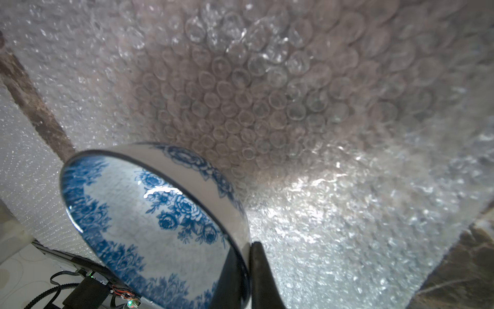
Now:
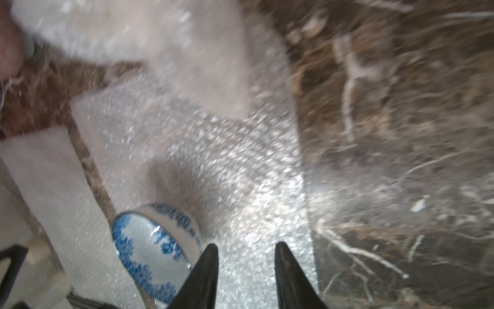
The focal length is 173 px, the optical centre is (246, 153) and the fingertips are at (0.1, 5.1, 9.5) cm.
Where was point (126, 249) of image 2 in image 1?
[95, 222]
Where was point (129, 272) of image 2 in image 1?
[107, 255]
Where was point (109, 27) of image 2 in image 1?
out of view
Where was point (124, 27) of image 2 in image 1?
out of view
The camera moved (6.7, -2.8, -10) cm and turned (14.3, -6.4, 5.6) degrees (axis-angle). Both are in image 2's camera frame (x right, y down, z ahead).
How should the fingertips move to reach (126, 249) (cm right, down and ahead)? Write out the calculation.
Match in image 1: (95, 222)
Lens distortion: small, but non-square pixels can throw off triangulation
Depth by eye: about 21.0 cm
Right of the camera: about -14.6 cm
Down from the camera: about 10.9 cm
From the fingertips = (right, down, depth) - fingertips = (-14.6, 10.9, 21.0) - (0.1, 5.1, 9.5) = (-14.7, 5.8, 11.5) cm
Is that point where the fingertips would close? no
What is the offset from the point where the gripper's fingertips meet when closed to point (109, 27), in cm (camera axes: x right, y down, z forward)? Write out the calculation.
Match in image 1: out of view, so can't triangulate
Depth by eye: about 9.8 cm
Right of the camera: about -7.8 cm
Down from the camera: about -6.7 cm
From the fingertips = (right, down, depth) - fingertips = (-7.8, -6.7, 9.8) - (0.1, 5.1, 9.5) = (-7.9, -11.8, 0.3) cm
Is that point where the fingertips would close? no
